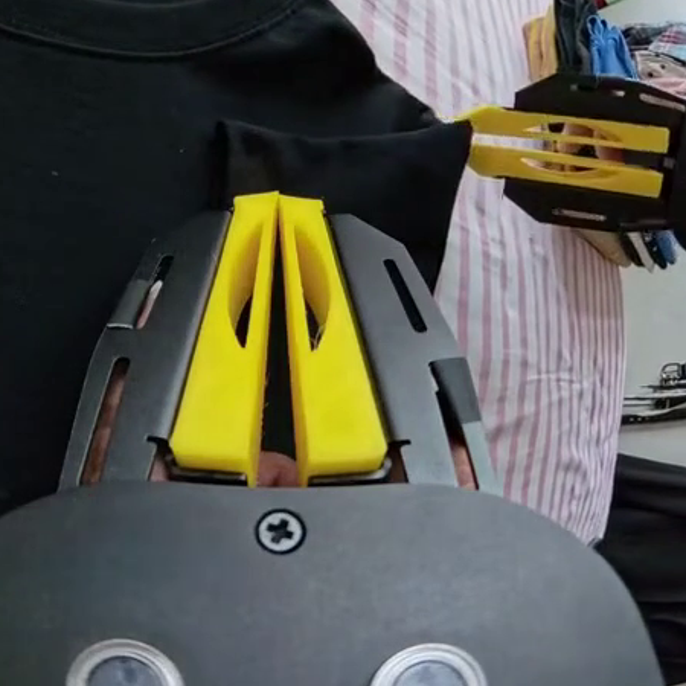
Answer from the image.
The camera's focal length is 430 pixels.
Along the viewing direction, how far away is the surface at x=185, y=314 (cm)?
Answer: The surface at x=185, y=314 sits 8.3cm from the camera.
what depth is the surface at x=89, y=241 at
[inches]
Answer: The surface at x=89, y=241 lies at roughly 4.9in from the camera.
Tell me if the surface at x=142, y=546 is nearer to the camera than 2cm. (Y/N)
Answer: N
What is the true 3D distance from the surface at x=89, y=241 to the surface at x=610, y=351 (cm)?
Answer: The distance separating the surface at x=89, y=241 and the surface at x=610, y=351 is roughly 69.3cm.
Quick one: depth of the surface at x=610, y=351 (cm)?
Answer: The depth of the surface at x=610, y=351 is 61.1cm.
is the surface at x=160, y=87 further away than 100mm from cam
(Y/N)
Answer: Y
